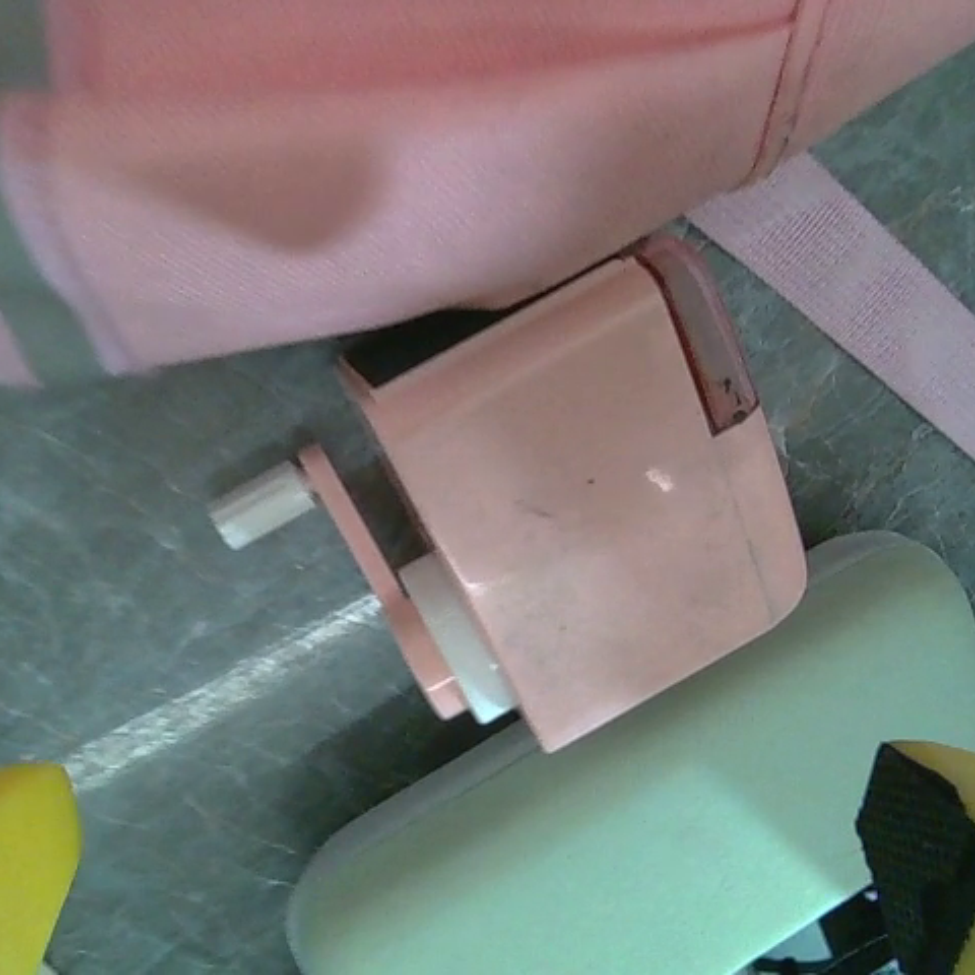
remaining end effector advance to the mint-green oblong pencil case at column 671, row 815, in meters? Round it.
Around 0.05 meters
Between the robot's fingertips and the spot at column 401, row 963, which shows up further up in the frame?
The robot's fingertips
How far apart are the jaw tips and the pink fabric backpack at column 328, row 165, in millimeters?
Around 73 millimeters
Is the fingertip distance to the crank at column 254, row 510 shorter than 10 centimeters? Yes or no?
Yes
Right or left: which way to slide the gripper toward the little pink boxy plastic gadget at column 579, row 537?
Right
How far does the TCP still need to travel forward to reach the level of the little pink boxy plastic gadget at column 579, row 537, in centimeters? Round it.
Around 5 centimeters
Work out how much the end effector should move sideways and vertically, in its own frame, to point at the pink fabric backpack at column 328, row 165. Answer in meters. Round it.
0.02 meters left, 0.07 meters up
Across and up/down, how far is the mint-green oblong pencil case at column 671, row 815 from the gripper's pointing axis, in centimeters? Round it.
4 centimeters right, 6 centimeters down
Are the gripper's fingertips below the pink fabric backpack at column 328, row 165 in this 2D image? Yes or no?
Yes
